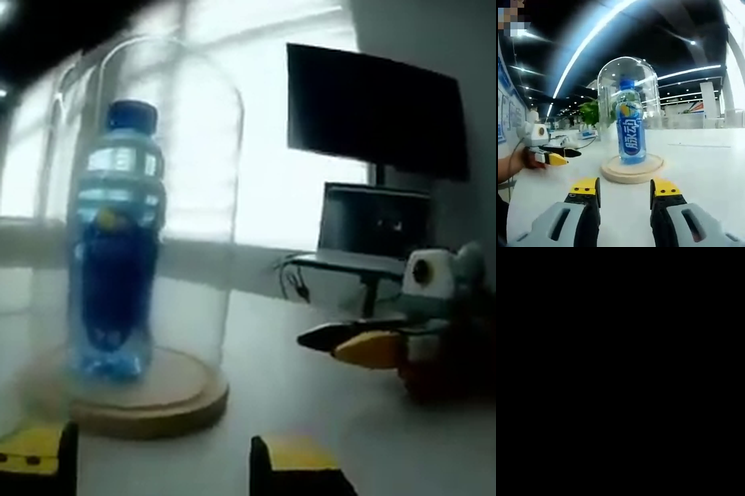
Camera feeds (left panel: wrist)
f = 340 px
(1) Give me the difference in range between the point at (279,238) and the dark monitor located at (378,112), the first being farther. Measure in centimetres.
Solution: by 57.0 centimetres
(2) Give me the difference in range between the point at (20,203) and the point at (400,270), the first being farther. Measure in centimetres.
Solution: by 243.8 centimetres
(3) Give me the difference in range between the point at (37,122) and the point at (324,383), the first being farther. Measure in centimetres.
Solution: by 283.9 centimetres
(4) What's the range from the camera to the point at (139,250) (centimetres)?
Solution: 22.4 centimetres from the camera.
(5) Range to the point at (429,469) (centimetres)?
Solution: That's 16.9 centimetres.
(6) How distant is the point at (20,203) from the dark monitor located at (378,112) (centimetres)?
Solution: Close to 376.7 centimetres.
